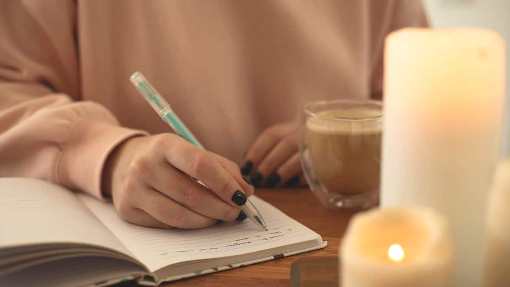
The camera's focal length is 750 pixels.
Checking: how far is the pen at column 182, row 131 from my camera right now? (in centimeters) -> 56
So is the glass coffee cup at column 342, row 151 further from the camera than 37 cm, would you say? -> Yes
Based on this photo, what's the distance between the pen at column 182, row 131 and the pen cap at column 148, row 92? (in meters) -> 0.04
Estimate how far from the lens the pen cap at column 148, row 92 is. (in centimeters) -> 56
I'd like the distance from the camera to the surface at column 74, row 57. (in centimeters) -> 73
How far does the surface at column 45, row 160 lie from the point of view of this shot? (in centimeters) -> 62
